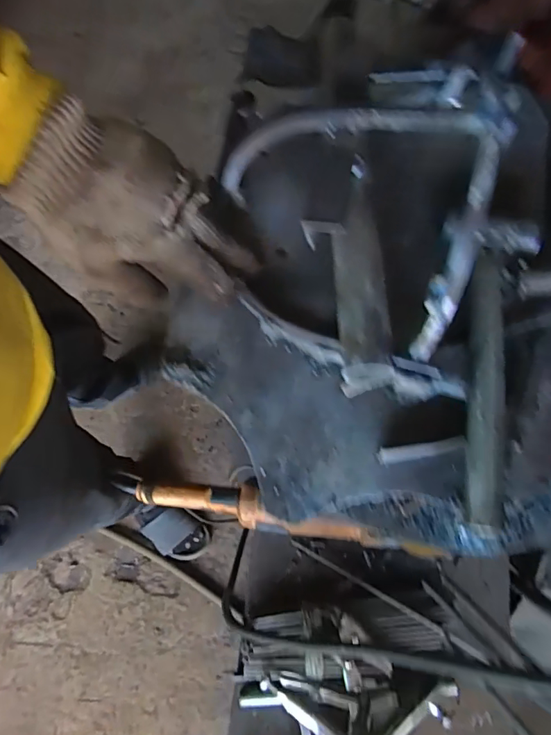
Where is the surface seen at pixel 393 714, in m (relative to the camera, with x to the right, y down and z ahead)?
(0.116, 0.342, 0.485)

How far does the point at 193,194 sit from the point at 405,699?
51.2 centimetres

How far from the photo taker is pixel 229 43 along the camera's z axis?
1551 millimetres

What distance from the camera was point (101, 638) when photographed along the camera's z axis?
1071 millimetres

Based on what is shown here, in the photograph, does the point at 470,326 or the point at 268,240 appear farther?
the point at 268,240

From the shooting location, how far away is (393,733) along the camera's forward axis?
0.465 m

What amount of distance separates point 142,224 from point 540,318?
0.294m

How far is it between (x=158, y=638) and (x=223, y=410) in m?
0.930

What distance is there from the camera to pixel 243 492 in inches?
23.60

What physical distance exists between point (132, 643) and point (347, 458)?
96.7 centimetres

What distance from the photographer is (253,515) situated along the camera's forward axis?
1.932ft

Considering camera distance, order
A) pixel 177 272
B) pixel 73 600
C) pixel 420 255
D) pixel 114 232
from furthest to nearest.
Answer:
pixel 73 600 > pixel 420 255 > pixel 177 272 > pixel 114 232

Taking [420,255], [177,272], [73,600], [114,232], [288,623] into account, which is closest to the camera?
[114,232]

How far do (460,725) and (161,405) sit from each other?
893 mm

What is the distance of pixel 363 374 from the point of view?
305 mm

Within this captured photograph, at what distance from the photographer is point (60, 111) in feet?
0.861

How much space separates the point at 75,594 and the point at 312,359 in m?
1.012

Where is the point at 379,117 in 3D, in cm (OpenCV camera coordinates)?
(6.3, -15.1, 29.7)

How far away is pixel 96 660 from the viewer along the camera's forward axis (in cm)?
105.6

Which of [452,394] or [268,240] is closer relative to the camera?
[452,394]

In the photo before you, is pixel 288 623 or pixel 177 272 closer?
pixel 177 272

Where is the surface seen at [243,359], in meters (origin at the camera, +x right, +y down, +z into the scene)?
(-0.023, -0.006, 0.366)

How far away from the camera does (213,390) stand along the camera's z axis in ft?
1.165
